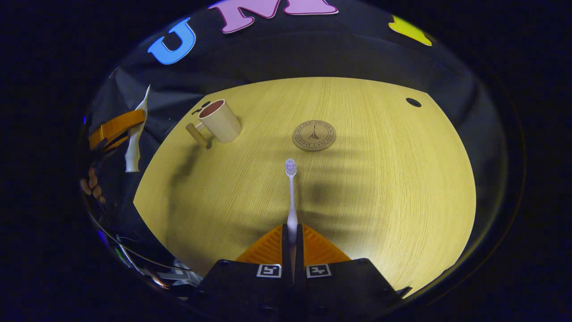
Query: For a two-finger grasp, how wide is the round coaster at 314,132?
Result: 9 cm
